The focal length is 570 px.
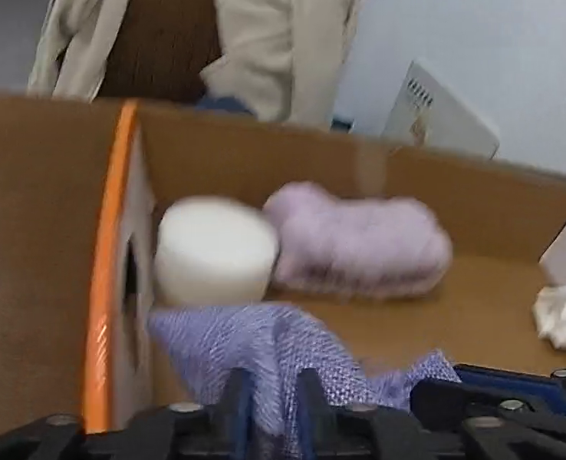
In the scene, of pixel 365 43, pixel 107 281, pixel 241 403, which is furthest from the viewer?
pixel 365 43

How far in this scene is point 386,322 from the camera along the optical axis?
310 mm

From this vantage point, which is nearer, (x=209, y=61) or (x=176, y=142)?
(x=176, y=142)

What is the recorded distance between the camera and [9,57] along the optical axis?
7.058 ft

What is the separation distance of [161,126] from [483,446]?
0.26m

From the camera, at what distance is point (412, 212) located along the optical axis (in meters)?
0.33

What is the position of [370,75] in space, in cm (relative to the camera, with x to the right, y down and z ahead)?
(25.9, -45.5, 164.1)

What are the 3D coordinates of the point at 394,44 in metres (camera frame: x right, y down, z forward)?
(0.312, -0.519, 1.527)

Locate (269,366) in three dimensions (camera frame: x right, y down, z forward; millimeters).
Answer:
(-4, 38, 159)

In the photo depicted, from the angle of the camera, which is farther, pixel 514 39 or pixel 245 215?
pixel 514 39

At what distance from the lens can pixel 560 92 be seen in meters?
0.96

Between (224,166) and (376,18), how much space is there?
1.47 meters

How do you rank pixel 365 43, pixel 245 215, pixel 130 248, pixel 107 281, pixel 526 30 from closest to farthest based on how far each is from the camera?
1. pixel 107 281
2. pixel 130 248
3. pixel 245 215
4. pixel 526 30
5. pixel 365 43

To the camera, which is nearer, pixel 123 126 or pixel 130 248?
pixel 130 248

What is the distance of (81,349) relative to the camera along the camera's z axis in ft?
0.79

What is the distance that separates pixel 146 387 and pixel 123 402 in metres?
0.05

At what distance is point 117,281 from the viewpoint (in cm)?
19.3

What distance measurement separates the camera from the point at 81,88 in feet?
2.81

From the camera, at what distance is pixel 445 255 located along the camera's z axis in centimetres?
31.6

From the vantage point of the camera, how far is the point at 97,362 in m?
0.15

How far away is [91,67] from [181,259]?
68.7 centimetres

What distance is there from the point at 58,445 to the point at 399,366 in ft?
0.74

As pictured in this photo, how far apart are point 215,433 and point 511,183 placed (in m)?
0.33
